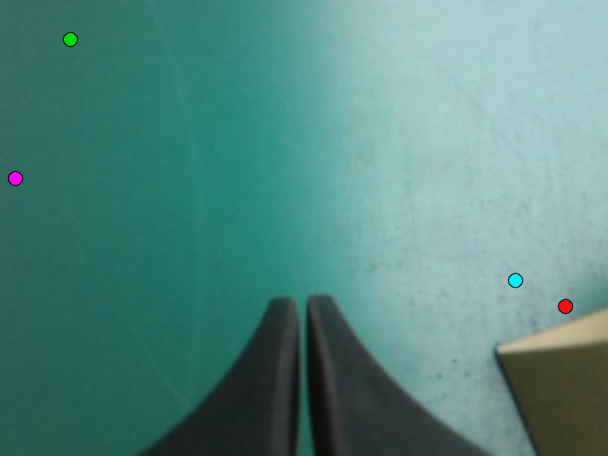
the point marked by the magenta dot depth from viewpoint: 395 millimetres.
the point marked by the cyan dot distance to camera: 340 millimetres.
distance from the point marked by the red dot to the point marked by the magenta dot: 401 millimetres.
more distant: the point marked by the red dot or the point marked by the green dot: The point marked by the green dot.
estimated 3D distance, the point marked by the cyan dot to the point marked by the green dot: 389 millimetres.
